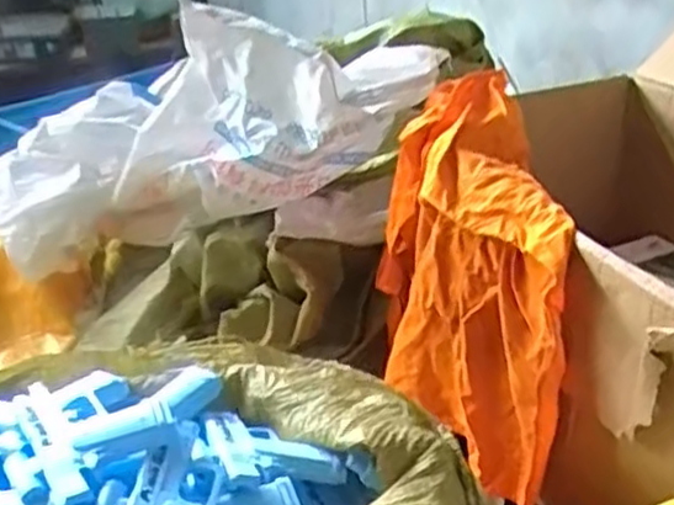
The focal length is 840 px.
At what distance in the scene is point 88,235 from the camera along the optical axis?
1364 millimetres

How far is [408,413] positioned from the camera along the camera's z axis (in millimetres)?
725

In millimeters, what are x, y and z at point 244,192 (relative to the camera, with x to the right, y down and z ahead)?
(-133, -86, 1214)

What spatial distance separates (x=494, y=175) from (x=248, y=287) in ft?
1.45

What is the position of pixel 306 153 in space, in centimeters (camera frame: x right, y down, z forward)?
(-4.2, -13.5, 115.4)

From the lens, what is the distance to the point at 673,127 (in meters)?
1.23

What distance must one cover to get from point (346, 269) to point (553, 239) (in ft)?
1.54

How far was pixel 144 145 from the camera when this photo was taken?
129.7cm

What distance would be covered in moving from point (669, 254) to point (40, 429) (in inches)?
36.69

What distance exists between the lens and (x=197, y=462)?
671 millimetres

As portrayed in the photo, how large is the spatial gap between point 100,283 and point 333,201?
47.4cm

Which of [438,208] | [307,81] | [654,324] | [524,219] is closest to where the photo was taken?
[654,324]

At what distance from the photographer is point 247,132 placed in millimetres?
1180

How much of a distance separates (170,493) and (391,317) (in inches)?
24.55

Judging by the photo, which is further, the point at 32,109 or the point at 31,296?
the point at 32,109

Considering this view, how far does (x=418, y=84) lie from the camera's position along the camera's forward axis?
118.6cm

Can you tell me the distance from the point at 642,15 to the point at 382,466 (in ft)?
3.47

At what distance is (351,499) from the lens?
689 millimetres

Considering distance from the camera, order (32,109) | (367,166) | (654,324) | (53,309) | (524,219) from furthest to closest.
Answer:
(32,109) → (53,309) → (367,166) → (524,219) → (654,324)

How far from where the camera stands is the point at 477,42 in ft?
4.93

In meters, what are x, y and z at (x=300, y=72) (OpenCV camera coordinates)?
(-0.051, -0.248, 1.164)

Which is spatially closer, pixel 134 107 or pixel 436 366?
pixel 436 366

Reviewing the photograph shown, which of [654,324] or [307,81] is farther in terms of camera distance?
[307,81]
